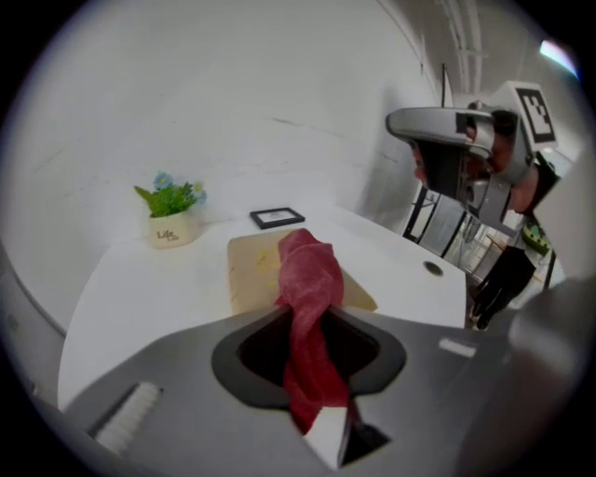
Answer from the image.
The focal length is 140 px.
Query: Along the viewing direction, how far away is the red cloth?
Result: 109 millimeters
Query: Which one is less deep in the scene, the spot at (251,262) or the spot at (413,168)?
Result: the spot at (251,262)
